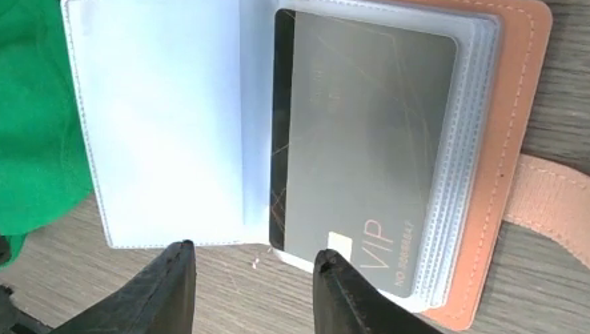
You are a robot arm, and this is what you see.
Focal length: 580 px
### What's the depth to the spot at pixel (184, 157)? Roughly is fine. Reply in plain English.
From the look of it, the spot at pixel (184, 157) is 196 millimeters from the camera.

### What's the depth to the dark grey card at (364, 143)? Roughly is fine. Reply in plain English.
From the look of it, the dark grey card at (364, 143) is 177 millimeters from the camera.

### What's the depth to the spot at pixel (448, 258)? Roughly is fine. Reply in plain English.
From the look of it, the spot at pixel (448, 258) is 177 millimeters from the camera.

### What's the depth to the spot at pixel (277, 322)? Roughly is fine. Reply in plain English.
From the look of it, the spot at pixel (277, 322) is 246 millimeters from the camera.

### What's the depth to the spot at pixel (93, 217)? Roughly is fine. Reply in plain English.
From the look of it, the spot at pixel (93, 217) is 293 millimeters from the camera.

### What's the depth to the spot at pixel (273, 286)? Roughly is fine. Reply in plain English.
From the look of it, the spot at pixel (273, 286) is 239 millimeters from the camera.

